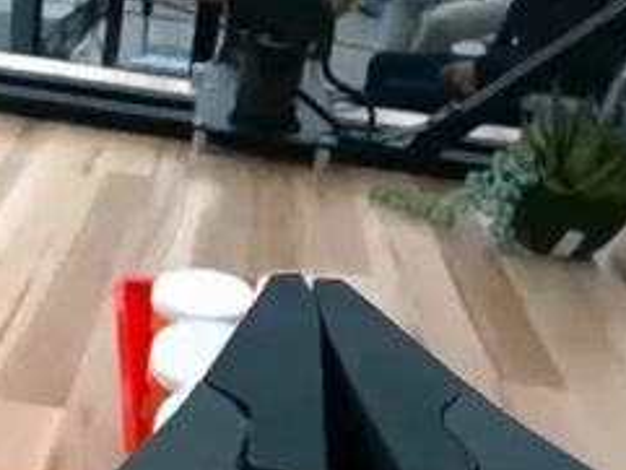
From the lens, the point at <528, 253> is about 65.2 centimeters away.
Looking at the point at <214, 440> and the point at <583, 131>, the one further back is the point at <583, 131>.
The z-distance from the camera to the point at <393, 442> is 7.0 centimeters.
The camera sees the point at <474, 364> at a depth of 49.7 centimeters.
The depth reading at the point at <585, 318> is 57.1 centimeters.
